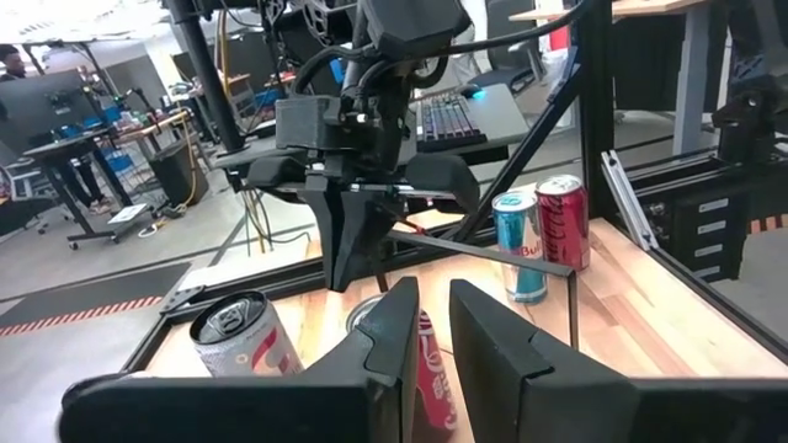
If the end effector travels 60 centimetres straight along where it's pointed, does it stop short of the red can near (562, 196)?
no

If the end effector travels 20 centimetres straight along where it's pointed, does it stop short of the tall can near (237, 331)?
no

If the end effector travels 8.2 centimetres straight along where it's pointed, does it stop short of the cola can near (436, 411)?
yes

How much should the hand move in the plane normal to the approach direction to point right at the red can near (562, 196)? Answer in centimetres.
right by 18.4 centimetres, down by 7.4 centimetres

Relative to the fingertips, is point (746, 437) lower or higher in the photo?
lower

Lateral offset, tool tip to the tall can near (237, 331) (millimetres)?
left by 114 millimetres

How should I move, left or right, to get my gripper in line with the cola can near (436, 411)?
right

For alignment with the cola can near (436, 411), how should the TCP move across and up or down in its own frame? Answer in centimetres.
right by 1.9 centimetres, down by 17.8 centimetres

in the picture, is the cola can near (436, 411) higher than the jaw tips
no

